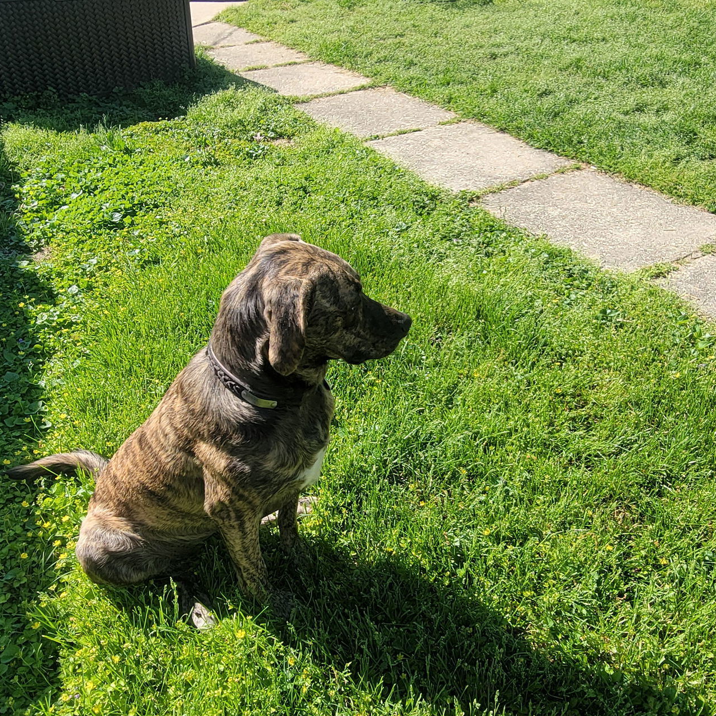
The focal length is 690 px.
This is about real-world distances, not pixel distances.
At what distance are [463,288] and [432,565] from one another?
5.91 feet

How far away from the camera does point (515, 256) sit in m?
4.28

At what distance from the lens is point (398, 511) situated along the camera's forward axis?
279cm

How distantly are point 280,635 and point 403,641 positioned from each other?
1.41 ft

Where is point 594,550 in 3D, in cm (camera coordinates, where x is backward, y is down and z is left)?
(-260, 71, -88)

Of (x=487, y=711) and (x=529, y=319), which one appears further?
(x=529, y=319)

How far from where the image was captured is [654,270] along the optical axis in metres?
4.14

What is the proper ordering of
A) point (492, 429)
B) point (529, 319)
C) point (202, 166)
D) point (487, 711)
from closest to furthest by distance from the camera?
point (487, 711) < point (492, 429) < point (529, 319) < point (202, 166)

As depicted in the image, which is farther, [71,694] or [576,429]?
[576,429]

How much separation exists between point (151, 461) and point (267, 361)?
63 centimetres

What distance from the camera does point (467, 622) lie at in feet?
7.99

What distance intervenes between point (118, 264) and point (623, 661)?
145 inches

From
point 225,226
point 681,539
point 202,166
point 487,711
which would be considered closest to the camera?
point 487,711

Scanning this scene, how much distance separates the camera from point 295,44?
879cm

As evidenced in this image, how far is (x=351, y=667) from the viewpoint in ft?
7.60

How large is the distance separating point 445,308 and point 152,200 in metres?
2.63

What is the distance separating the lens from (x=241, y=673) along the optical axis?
7.47ft

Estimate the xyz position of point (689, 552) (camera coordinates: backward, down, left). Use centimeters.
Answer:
(-256, 71, -121)

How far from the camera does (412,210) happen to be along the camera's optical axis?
15.9 feet

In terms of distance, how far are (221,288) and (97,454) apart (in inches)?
51.4

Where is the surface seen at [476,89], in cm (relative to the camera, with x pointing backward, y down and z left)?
(-686, -266, -118)

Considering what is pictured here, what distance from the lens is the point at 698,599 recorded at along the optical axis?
243 centimetres
